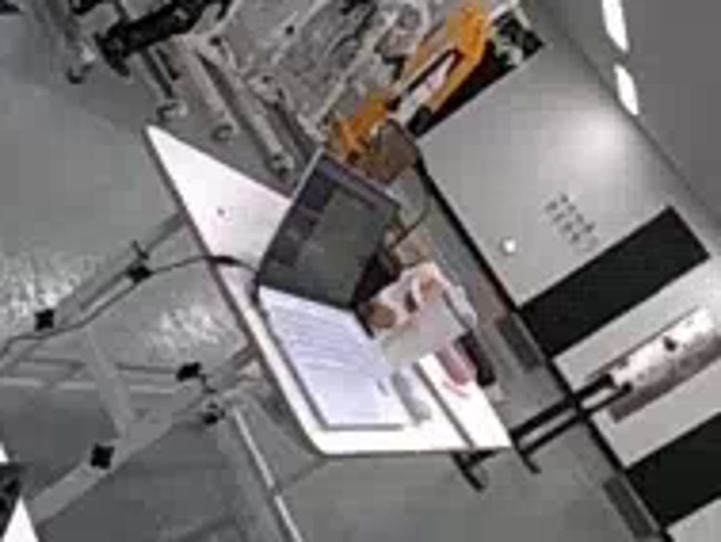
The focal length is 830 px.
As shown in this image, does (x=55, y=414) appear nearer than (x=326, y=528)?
Yes

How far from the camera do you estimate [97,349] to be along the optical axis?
144.3 cm

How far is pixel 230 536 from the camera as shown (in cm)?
216.4

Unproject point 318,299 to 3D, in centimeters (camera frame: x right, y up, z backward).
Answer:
(-7.4, -4.8, -143.4)

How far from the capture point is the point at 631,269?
7868mm

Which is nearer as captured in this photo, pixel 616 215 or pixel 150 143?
pixel 150 143

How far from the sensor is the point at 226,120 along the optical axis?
4341 millimetres

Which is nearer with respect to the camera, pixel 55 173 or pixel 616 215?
pixel 55 173

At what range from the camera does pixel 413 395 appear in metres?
1.623

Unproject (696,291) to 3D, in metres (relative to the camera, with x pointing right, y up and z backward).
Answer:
(3.103, -0.187, -7.836)

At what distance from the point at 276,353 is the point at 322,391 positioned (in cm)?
10.2

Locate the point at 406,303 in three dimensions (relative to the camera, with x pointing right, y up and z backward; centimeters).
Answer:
(9.0, -6.4, -169.8)

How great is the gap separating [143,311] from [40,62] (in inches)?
42.58

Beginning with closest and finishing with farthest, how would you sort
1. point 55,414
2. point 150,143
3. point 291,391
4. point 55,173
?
point 291,391, point 150,143, point 55,414, point 55,173

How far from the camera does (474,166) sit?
7949 mm

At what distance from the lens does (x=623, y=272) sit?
7.883 metres

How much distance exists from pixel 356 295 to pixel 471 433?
0.449 meters

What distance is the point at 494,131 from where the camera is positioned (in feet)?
25.843

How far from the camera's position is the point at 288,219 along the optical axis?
1.222 m

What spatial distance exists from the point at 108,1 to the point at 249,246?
8.913 feet

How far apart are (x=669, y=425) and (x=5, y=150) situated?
23.622 ft

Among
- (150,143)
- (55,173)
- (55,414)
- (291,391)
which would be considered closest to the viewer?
(291,391)

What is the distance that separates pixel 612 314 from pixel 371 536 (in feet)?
18.080
